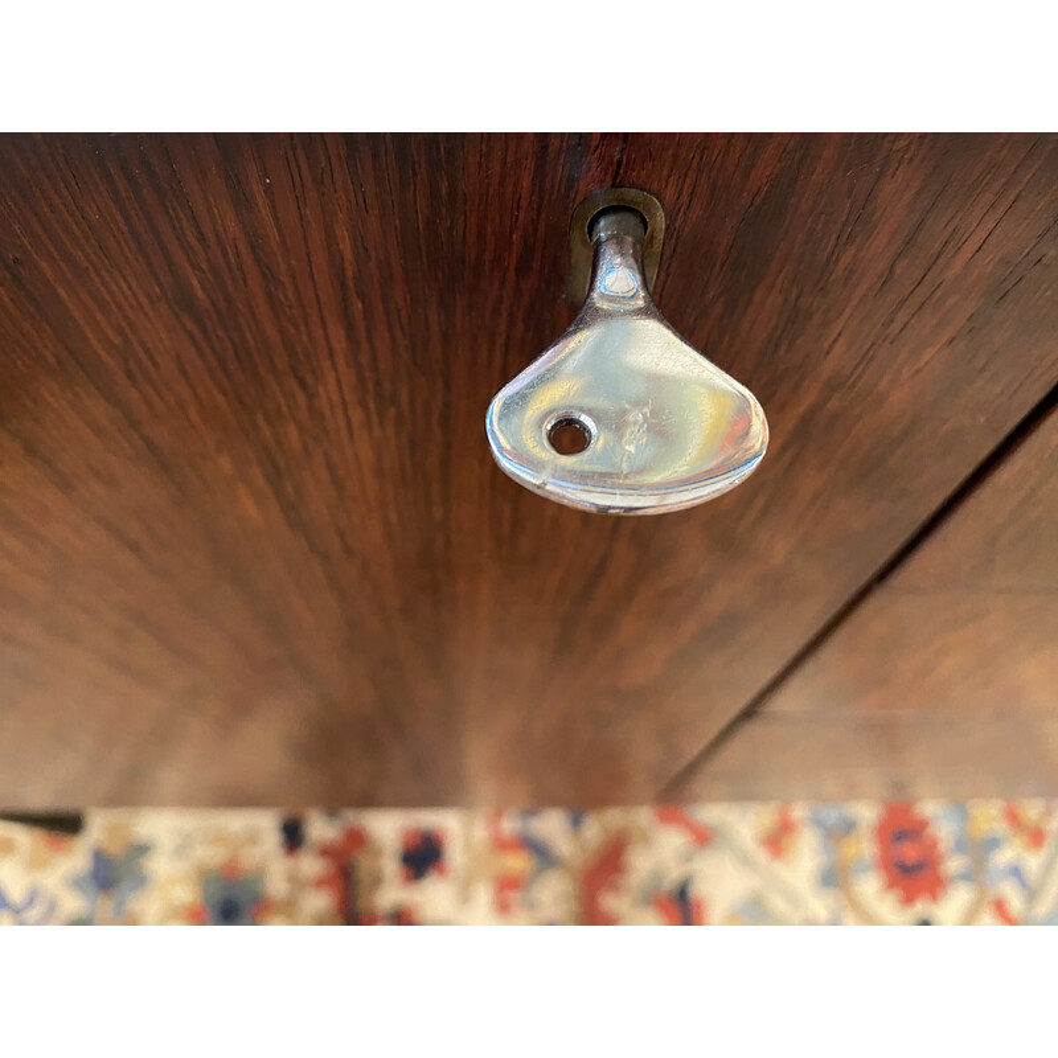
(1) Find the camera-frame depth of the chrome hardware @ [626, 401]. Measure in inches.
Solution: 4.7
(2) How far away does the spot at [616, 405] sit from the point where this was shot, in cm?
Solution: 11.9
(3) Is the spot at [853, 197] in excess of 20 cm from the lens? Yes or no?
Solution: no
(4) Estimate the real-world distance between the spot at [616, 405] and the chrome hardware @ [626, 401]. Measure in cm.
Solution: 0.1
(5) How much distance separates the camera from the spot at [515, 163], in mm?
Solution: 125
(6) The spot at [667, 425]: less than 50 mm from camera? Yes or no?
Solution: no
